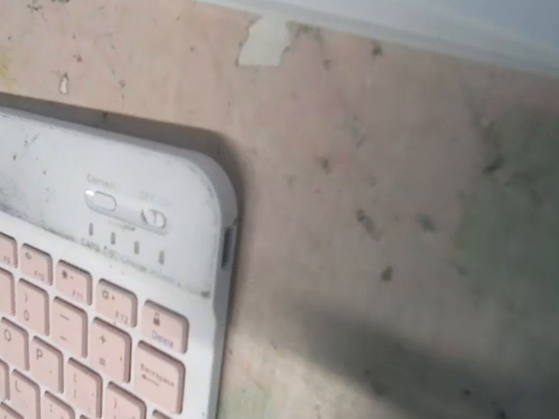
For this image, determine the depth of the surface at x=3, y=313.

16.1 cm

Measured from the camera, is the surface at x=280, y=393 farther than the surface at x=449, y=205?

yes

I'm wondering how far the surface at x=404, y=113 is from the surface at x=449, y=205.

1.7 cm

